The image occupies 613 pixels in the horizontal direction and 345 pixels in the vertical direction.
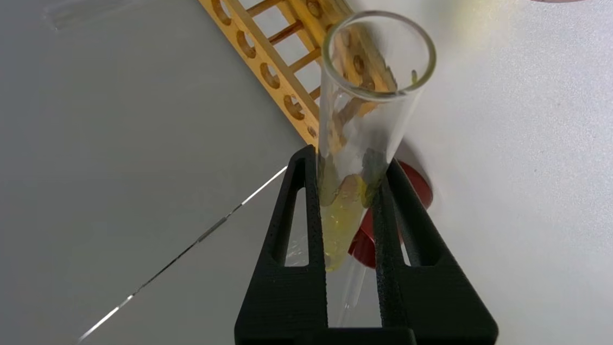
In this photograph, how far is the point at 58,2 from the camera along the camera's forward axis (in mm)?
405

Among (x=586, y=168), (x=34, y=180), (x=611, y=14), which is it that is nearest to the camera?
(x=611, y=14)

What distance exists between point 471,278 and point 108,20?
53.1 cm

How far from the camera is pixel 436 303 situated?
0.233ft

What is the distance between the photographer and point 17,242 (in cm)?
37.3

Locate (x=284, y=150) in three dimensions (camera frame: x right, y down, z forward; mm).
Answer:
(-30, -31, 490)

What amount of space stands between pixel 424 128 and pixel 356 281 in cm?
28.4

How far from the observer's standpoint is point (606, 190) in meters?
0.221

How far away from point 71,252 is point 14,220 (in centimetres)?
6.4

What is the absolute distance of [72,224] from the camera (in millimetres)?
392

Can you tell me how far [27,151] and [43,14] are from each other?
0.156 meters

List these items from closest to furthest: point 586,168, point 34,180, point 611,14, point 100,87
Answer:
point 611,14 → point 586,168 → point 34,180 → point 100,87

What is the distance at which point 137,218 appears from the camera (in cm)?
41.6

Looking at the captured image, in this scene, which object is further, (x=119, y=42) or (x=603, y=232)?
(x=119, y=42)

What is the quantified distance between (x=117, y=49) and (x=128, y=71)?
3.0 cm

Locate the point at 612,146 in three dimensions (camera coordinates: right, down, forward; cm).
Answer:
(18.1, -1.5, 20.1)

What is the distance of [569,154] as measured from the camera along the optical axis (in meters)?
0.224

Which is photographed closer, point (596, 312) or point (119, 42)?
point (596, 312)

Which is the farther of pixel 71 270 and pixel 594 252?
pixel 71 270

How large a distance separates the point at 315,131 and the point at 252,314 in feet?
0.680

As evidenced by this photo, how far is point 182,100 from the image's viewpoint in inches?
17.53

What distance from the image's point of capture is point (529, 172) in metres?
0.256

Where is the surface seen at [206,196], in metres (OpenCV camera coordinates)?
(-0.126, 0.031, 0.447)
